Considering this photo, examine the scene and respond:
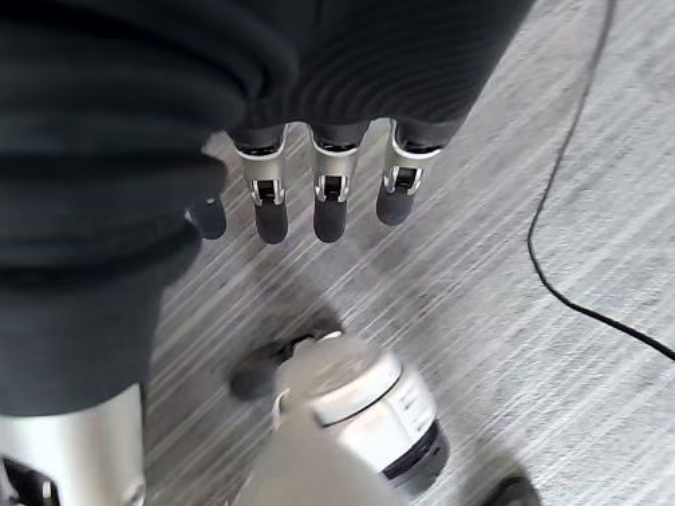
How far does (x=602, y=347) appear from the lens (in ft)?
2.061

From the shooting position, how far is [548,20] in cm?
62.3

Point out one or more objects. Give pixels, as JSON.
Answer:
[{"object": "floor", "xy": [635, 193]}]

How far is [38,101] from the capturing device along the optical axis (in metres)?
0.041

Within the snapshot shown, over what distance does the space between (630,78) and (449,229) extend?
0.305 metres

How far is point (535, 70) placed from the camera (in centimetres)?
62.2

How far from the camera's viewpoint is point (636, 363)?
632mm

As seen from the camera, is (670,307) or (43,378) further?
(670,307)

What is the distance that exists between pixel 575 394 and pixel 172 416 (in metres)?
0.582

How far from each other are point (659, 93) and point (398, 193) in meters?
0.615

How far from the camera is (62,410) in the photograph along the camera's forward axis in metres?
0.058

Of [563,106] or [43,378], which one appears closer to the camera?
[43,378]

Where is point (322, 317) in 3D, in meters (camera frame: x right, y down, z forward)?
(-0.022, 0.093, 0.597)

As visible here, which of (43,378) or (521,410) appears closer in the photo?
(43,378)

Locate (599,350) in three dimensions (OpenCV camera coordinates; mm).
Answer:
(366, 139, 628)

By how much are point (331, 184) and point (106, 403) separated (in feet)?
0.489

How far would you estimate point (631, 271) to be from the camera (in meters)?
0.631

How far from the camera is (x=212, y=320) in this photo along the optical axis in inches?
23.03
